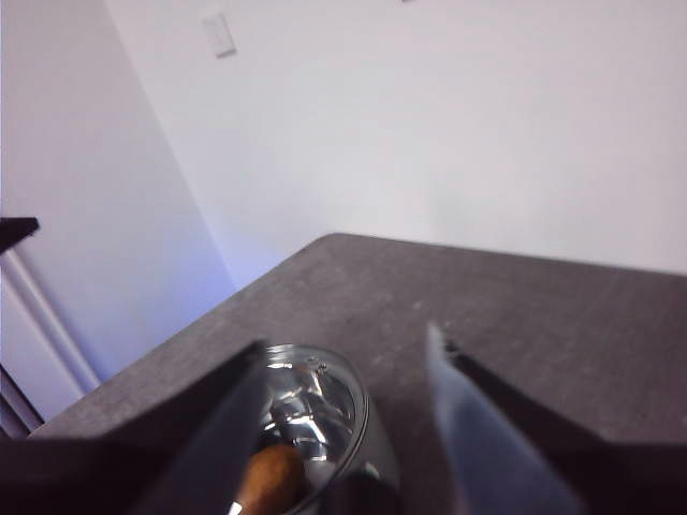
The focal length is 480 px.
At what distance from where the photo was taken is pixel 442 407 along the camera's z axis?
0.116 m

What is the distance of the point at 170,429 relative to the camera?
3.19 inches

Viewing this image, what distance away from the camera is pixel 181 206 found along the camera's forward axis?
162.4cm

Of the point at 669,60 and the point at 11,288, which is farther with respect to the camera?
the point at 11,288

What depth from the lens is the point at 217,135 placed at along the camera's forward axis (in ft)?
4.470

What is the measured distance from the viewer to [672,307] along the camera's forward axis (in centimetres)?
64.7

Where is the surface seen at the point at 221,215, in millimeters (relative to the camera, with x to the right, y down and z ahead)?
(-426, -134, 1579)

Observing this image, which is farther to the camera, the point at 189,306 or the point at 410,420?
the point at 189,306

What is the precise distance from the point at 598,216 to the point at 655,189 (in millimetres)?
90

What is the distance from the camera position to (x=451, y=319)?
76.3 cm

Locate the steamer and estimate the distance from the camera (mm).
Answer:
(317, 412), 567 mm

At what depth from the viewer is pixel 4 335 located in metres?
1.347

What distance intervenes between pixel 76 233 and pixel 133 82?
1.585 feet

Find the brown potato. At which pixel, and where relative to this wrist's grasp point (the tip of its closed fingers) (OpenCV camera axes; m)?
(269, 476), offset (-0.079, 0.187, 0.333)

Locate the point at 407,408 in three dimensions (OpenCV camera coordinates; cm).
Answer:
(7.1, 19.8, 62.8)

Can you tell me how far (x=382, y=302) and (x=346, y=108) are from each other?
410 mm

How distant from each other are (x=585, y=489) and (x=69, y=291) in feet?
5.347

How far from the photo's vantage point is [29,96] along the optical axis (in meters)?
1.293

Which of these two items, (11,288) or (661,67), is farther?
(11,288)
